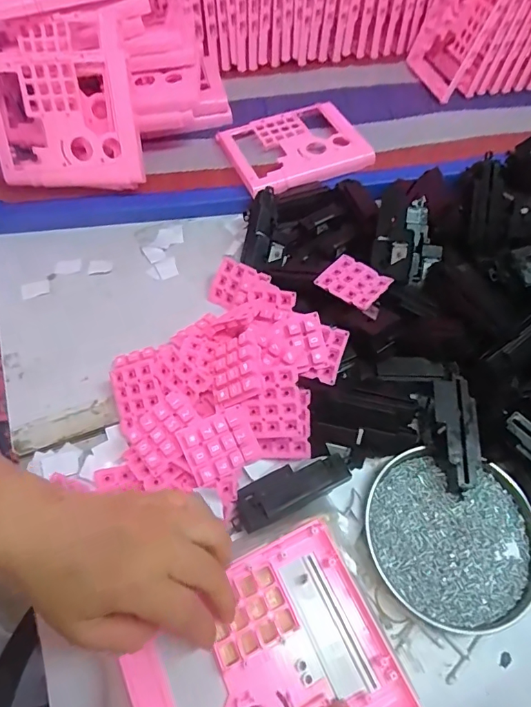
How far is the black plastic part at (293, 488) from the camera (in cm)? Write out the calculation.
Edges: (236, 516), (344, 460)
True size ≈ 10.0 cm
Size in the image = √((344 − 236)² + (516 − 460)²) = 122 px
Focal length ≈ 450 px
Depth = focal length × true size ÷ size in the image = 450 × 10.0 ÷ 122 = 36.9 cm
